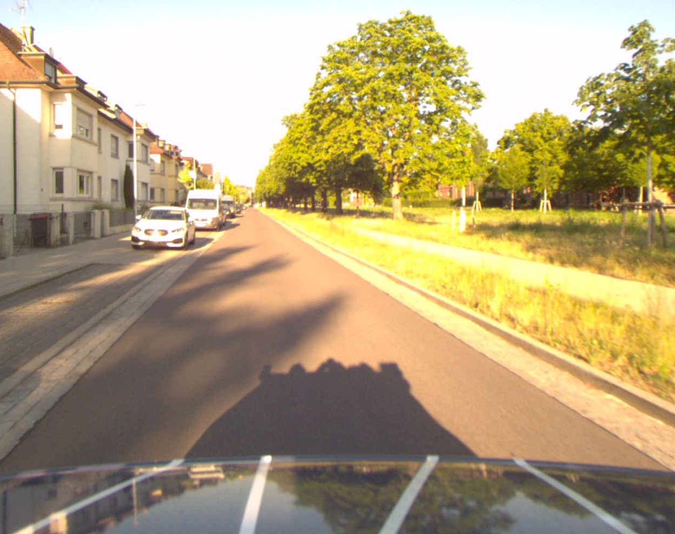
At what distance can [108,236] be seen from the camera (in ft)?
69.2

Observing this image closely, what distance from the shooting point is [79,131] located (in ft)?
74.4

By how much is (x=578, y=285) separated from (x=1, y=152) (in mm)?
22393

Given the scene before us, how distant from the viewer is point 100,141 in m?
28.9

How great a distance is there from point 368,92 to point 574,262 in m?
16.5

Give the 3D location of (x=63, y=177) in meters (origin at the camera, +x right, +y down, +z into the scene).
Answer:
(-13.07, -4.15, 21.54)

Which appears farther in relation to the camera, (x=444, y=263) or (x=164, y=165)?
(x=164, y=165)

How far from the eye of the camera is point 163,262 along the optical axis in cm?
1352

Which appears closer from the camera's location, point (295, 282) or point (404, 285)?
point (404, 285)

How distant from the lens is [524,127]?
6318cm

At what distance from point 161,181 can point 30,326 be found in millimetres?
46192

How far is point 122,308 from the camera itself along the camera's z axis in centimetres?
776

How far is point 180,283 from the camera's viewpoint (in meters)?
10.1

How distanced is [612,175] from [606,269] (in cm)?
5676

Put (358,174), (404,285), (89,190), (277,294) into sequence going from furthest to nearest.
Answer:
(358,174) → (89,190) → (404,285) → (277,294)

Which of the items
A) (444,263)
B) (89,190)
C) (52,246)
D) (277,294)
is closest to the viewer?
(277,294)

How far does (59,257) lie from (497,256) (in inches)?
494

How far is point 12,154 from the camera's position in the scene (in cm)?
1991

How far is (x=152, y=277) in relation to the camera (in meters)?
10.7

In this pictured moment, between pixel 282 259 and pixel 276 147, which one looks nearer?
pixel 282 259

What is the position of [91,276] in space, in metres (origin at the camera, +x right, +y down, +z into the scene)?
(-5.73, 0.23, 10.80)

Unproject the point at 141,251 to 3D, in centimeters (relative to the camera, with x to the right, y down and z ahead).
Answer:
(-675, -51, 1606)

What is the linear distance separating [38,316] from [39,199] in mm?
16613
